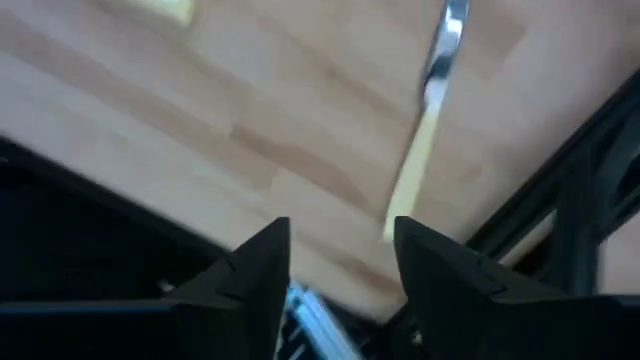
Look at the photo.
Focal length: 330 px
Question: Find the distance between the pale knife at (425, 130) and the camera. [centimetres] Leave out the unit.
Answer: 24.0

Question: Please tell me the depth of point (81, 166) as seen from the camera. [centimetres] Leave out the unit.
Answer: 26.8

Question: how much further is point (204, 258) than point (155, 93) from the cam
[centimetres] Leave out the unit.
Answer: 6.6

